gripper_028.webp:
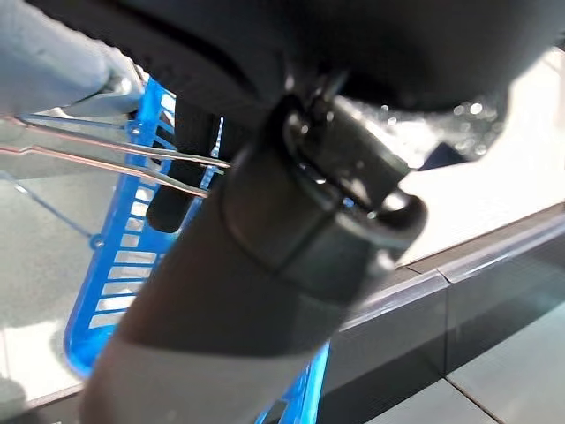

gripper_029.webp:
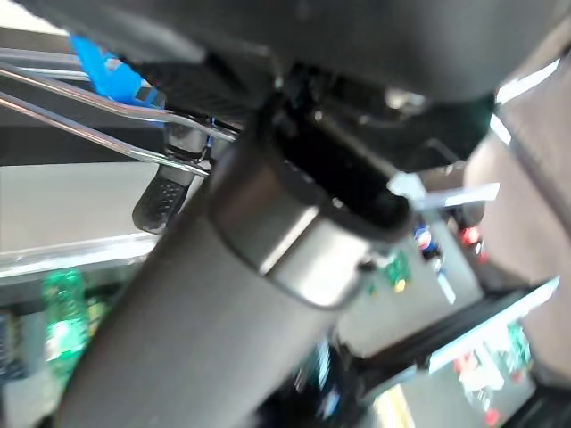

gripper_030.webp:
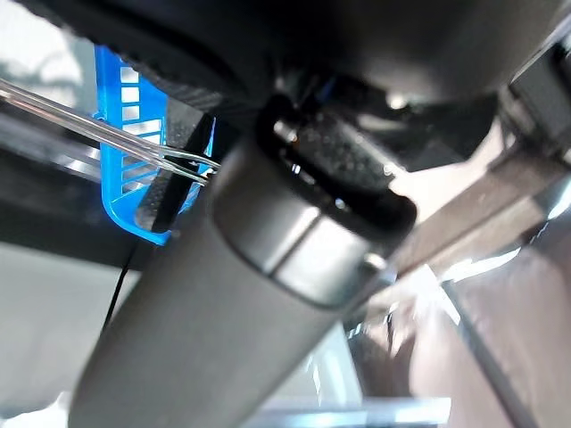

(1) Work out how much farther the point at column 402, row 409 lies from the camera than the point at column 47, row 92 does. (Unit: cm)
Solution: 9.8 cm
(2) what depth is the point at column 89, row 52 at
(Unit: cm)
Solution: 49.2 cm
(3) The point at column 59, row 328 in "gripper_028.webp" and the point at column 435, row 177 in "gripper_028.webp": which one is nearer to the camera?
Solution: the point at column 59, row 328 in "gripper_028.webp"
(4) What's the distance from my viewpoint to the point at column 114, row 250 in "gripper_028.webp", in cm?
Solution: 26.0 cm
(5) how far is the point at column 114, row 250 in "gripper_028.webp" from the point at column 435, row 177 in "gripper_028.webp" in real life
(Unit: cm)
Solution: 82.0 cm
